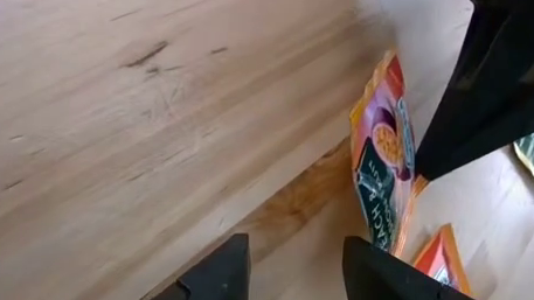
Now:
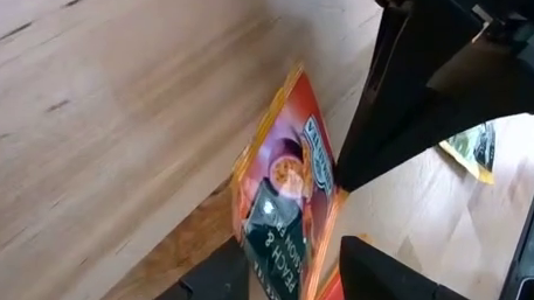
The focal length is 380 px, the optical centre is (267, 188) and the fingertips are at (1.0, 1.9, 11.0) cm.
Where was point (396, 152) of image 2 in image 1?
[486, 140]
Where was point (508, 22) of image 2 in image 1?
out of view
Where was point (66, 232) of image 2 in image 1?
[212, 160]
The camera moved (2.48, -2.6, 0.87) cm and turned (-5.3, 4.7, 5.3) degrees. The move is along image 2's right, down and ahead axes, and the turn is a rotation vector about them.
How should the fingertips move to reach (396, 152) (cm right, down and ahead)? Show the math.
Same point in image 1: (486, 140)
Lens distortion: small
With the camera's turn undone = (486, 140) rotated by (5.3, -4.7, -5.3) degrees = (443, 88)
Parallax in y = 88 - 152 = -64 px
Pixels from centre = 88 - 188 = -100 px
Depth = (focal length * move down - pixels from centre * move ahead) / parallax = (380 * (-2.6) - (-100) * 0.87) / (-64) = (-988 - (-87)) / (-64) = -901 / (-64) = 14.1 cm
Right of the camera = (x - centre x) * depth / focal length = (396 - 267) * 14.1 / 380 = 4.8 cm
Down from the camera = (y - centre y) * depth / focal length = (152 - 188) * 14.1 / 380 = -1.3 cm
Offset = (right, down, depth) - fingertips = (4.8, -1.3, 14.1) - (1.0, 1.9, 11.0) = (3.8, -3.2, 3.1) cm
Would closing now pinch that exact spot? no
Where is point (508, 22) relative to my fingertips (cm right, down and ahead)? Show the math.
Same point in image 1: out of view, so can't triangulate
Depth ~ 12.1 cm
Right of the camera ~ 7.8 cm
Down from the camera ~ -5.4 cm
Offset = (right, down, depth) - fingertips = (7.8, -5.4, 12.1) - (1.0, 1.9, 11.0) = (6.8, -7.3, 1.1) cm
Would closing now pinch that exact spot? no
